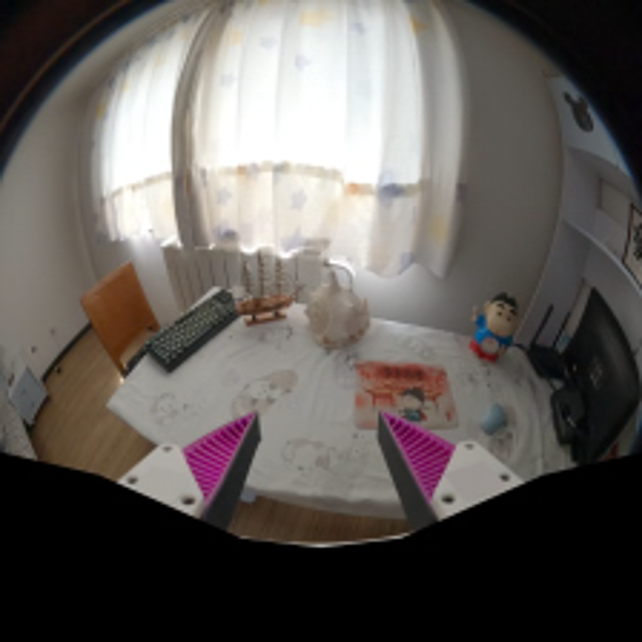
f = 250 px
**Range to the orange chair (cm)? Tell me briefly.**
About 81.4 cm from the camera.

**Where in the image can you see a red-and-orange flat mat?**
(405, 385)

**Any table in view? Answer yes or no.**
yes

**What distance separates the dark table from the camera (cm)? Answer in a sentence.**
This photo doesn't show any dark table.

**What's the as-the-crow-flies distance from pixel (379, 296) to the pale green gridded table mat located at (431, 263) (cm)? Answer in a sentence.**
This image doesn't seem to have a pale green gridded table mat in it.

